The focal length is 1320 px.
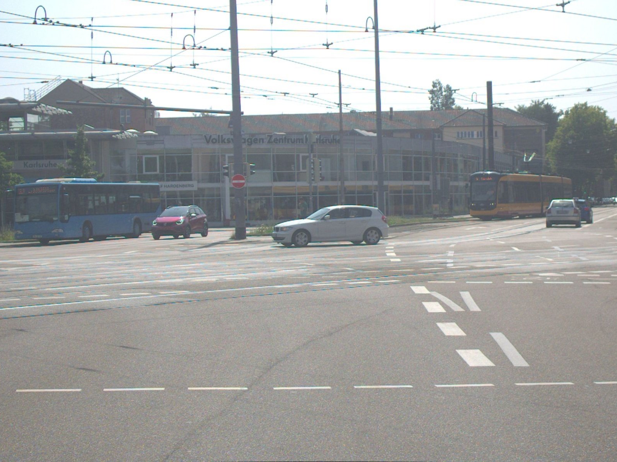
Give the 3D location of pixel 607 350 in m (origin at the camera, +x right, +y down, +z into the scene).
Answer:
(3.18, 1.27, 14.05)

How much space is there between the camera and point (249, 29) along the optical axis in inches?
2183

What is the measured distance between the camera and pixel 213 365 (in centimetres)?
1286

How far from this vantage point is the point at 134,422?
945 centimetres

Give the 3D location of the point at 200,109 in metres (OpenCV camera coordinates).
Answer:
(-4.57, -5.15, 56.06)

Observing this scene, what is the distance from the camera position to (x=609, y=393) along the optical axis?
1098 cm

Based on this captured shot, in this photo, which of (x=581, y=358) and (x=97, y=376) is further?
(x=581, y=358)

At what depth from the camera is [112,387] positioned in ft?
37.1

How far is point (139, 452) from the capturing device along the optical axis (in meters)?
8.28

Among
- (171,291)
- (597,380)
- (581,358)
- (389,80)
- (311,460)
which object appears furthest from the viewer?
(389,80)

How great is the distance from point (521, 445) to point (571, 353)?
5.35 m

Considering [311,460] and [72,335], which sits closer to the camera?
[311,460]

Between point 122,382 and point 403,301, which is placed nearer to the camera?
point 122,382

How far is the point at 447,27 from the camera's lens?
3135cm

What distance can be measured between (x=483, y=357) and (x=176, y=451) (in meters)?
5.89

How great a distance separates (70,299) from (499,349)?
9.01 metres

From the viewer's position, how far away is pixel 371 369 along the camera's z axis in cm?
1269

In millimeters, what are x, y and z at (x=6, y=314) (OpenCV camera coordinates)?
(-4219, 1160, 18502)

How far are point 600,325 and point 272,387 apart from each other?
673cm

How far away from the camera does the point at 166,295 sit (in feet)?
70.9

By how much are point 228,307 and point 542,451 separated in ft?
36.7

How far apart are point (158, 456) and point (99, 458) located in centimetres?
36

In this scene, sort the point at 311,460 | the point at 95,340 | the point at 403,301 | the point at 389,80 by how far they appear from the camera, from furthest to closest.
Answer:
the point at 389,80 > the point at 403,301 > the point at 95,340 > the point at 311,460
